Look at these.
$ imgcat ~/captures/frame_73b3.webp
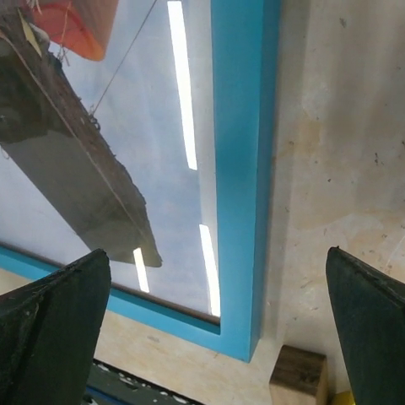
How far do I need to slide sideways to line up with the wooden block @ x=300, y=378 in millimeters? 48 to the right
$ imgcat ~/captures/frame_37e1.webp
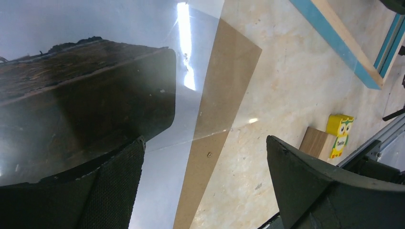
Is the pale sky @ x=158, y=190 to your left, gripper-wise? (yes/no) yes
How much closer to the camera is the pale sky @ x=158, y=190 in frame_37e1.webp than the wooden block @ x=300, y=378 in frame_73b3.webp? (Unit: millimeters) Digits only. 43
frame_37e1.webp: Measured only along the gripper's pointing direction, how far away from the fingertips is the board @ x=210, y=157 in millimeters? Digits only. 17
